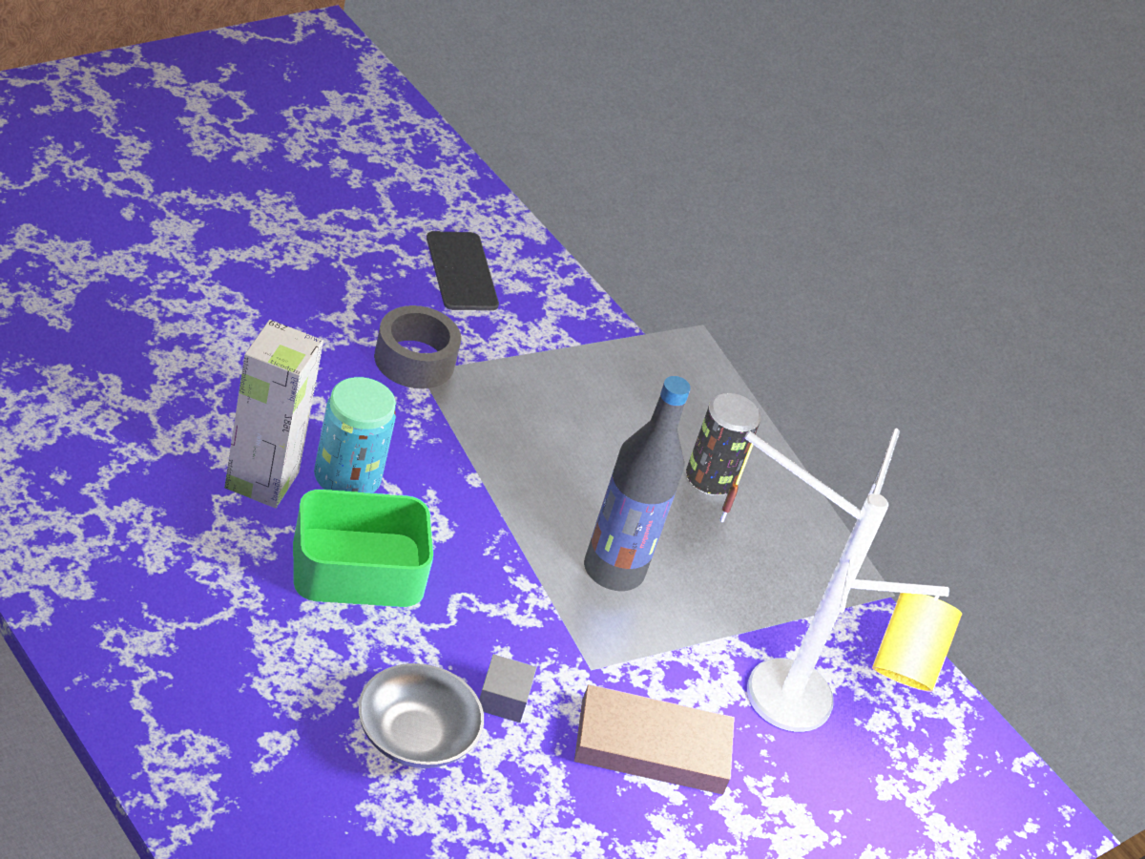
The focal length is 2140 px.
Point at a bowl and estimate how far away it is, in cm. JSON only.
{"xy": [420, 715], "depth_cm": 232.8}
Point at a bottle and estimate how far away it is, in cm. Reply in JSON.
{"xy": [639, 495], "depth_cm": 242.1}
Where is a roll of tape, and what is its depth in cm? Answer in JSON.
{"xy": [413, 363], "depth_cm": 267.5}
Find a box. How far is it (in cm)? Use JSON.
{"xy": [272, 412], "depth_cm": 240.9}
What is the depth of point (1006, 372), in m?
4.38
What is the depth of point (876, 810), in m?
2.38
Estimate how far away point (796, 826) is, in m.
2.34
